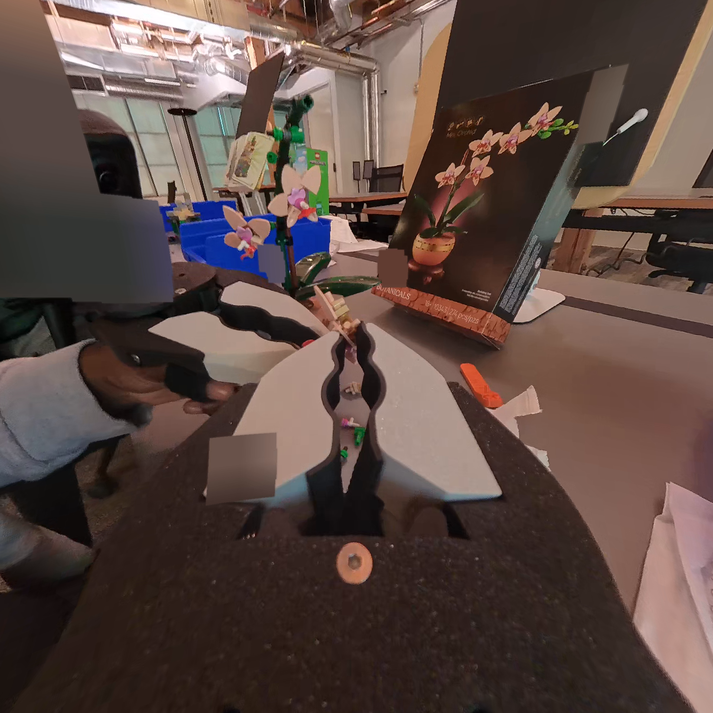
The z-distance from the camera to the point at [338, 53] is 14 ft.
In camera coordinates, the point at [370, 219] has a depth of 9 ft.
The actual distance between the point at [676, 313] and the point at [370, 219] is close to 9 ft.
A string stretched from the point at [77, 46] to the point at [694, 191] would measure 23 ft.
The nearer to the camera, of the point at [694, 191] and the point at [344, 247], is the point at [344, 247].
